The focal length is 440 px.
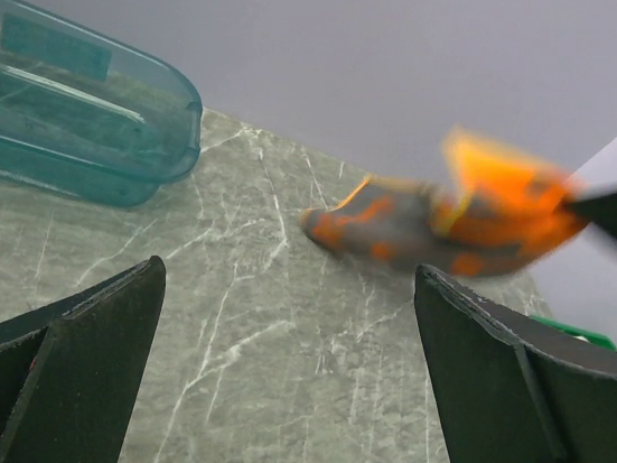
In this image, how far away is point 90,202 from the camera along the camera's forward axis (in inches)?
19.27

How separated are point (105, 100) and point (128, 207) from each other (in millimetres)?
194

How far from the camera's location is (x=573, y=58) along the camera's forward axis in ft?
2.484

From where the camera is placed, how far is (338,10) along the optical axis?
0.644m

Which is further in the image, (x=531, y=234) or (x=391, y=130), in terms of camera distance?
(x=391, y=130)

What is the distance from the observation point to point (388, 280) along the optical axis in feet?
2.241

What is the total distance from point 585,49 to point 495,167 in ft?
1.539

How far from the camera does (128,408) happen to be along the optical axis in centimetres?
12.3

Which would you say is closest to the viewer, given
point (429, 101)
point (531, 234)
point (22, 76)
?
point (531, 234)

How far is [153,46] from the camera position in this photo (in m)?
0.650

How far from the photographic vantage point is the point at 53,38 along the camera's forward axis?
21.46 inches

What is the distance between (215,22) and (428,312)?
62.6 cm

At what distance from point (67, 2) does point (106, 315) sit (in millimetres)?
652

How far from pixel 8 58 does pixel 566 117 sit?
37.08 inches

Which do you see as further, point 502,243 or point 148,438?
point 502,243

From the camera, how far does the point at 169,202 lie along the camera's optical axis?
0.552 metres

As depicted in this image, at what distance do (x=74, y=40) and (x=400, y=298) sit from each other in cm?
57.4

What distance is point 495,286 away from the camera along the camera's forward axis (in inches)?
33.69

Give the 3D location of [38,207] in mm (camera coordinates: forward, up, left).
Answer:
(451, 25, 282)

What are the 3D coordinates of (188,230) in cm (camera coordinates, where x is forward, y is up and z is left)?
(54.0, 0.2, 14.8)

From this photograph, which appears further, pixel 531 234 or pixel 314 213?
pixel 314 213

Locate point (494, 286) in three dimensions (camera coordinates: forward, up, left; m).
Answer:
(0.853, -0.106, -0.361)

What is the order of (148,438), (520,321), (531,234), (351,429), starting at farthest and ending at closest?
1. (351,429)
2. (531,234)
3. (148,438)
4. (520,321)
